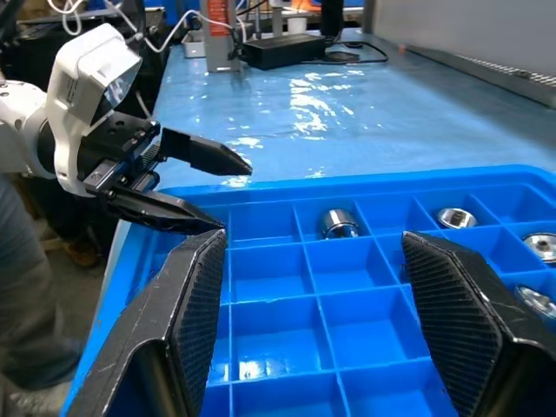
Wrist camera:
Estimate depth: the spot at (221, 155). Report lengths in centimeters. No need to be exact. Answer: 27cm.
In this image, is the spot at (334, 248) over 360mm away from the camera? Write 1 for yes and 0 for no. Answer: 0
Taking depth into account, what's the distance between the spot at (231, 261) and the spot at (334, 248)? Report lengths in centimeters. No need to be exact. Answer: 8cm.
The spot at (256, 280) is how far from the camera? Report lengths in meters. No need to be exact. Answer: 0.25m.
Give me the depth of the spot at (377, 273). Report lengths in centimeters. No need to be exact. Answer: 25cm.
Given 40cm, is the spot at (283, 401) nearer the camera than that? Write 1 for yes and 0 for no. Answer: 1
